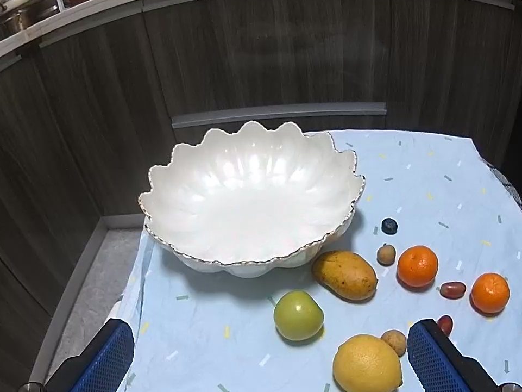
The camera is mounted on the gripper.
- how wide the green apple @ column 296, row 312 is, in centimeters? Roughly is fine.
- 4 cm
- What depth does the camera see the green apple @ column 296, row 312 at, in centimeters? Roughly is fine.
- It's 30 cm away.
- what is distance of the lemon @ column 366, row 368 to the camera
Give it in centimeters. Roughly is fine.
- Its depth is about 25 cm.
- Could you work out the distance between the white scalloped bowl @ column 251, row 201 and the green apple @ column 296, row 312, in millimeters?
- The distance is about 215 mm.
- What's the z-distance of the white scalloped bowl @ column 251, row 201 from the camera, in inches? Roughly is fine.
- It's 19 in away.
